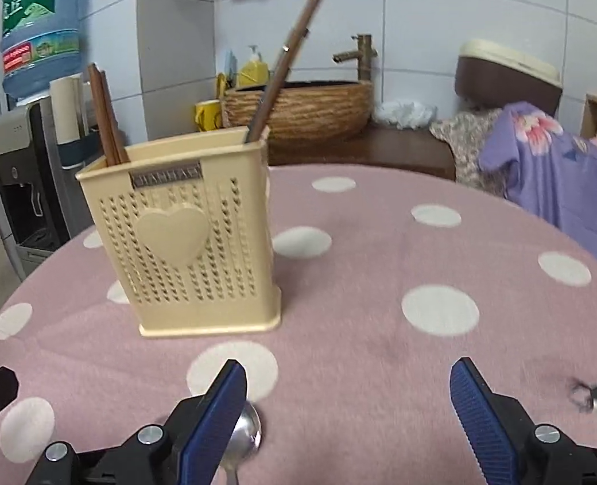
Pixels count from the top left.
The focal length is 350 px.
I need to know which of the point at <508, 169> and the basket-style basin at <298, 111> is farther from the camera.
The basket-style basin at <298, 111>.

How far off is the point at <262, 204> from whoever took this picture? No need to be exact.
24 cm.

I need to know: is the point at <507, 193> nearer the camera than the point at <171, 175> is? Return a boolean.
False

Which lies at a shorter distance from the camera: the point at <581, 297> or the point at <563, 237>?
The point at <581, 297>.

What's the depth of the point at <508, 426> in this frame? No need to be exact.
7 cm.

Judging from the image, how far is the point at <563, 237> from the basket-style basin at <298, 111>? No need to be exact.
57 cm.

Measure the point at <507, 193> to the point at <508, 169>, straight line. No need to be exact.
5 cm.

